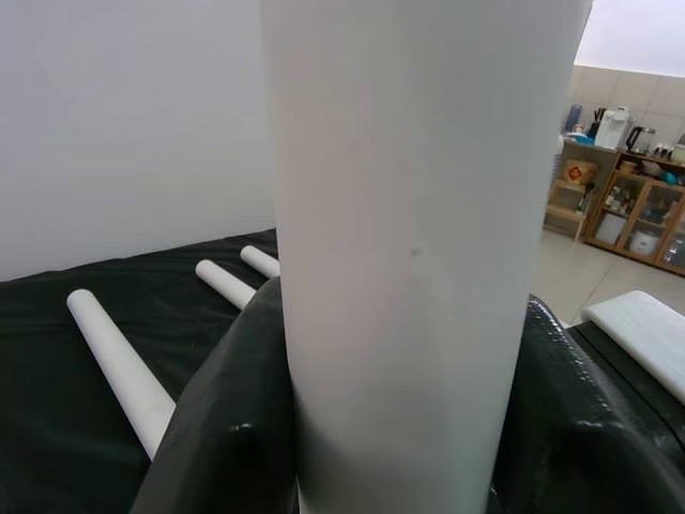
From the camera, how far is point [123, 453] (centimeters)?
The camera is 31.5 centimeters from point [123, 453].
Could you check if the leg located at [413, 257] is closer to the camera than 3.6 centimeters? (yes/no)
no
Say the depth of point [244, 346]. I need it in centimeters.
Around 6.4 centimeters.
Looking at this photo, is point [128, 349] or point [288, 483] farther from where the picture was taken?
point [128, 349]
is the camera less than 3 centimeters away from point [257, 342]
(yes/no)
no
For this image, determine the depth of point [347, 429]. I need it in centimeters.
Point [347, 429] sits about 5.9 centimeters away.
